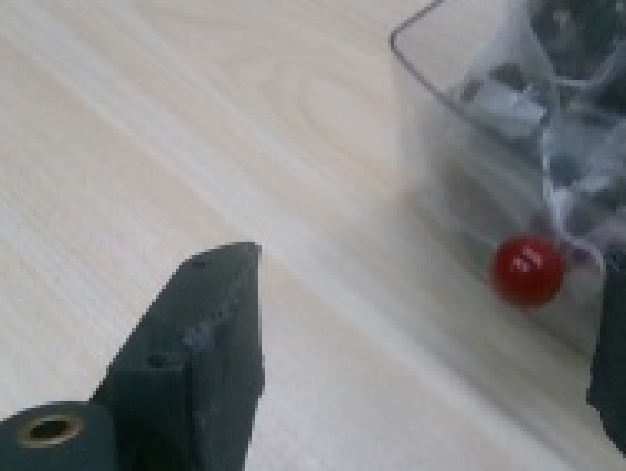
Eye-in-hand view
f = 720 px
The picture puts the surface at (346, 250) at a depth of 21.3 cm.
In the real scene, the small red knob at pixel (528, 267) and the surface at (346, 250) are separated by 6.5 cm, point to point.
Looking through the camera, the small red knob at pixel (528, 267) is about 16.1 cm away.
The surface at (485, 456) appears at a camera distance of 16.8 cm.
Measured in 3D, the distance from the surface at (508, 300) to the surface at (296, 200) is 8.4 cm.
